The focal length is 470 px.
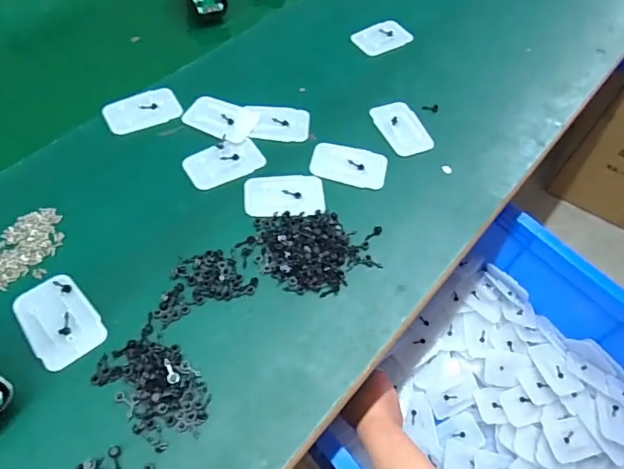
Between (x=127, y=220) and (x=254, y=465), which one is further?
(x=127, y=220)

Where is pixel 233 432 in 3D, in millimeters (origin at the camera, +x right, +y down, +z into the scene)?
(-53, 134, 317)

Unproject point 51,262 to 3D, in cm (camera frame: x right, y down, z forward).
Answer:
(-20.6, 2.2, 37.0)

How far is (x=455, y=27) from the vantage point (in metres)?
0.608

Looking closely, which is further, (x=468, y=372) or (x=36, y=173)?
(x=468, y=372)

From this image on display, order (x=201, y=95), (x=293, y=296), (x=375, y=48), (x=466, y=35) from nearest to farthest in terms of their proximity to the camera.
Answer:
(x=293, y=296) < (x=201, y=95) < (x=375, y=48) < (x=466, y=35)

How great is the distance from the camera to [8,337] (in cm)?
33.3

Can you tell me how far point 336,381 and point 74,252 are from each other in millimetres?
232

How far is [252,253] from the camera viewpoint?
1.271ft

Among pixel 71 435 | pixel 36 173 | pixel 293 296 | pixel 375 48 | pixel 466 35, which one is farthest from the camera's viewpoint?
pixel 466 35

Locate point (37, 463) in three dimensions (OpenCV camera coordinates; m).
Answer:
(-0.173, 0.144, 0.295)

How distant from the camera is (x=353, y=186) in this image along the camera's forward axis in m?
0.437

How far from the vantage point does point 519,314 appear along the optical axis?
0.646 m

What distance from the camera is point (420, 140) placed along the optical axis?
0.475m

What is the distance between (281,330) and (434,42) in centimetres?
42.1

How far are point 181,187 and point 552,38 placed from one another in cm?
50.3

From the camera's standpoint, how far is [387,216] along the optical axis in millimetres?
423

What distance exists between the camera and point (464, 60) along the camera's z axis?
0.567 m

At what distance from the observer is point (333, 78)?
51.6 cm

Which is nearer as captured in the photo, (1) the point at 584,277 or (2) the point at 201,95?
(2) the point at 201,95

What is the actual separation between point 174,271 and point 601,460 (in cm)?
55.2

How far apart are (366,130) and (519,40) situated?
28.0 cm

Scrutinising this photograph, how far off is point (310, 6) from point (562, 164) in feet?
3.435
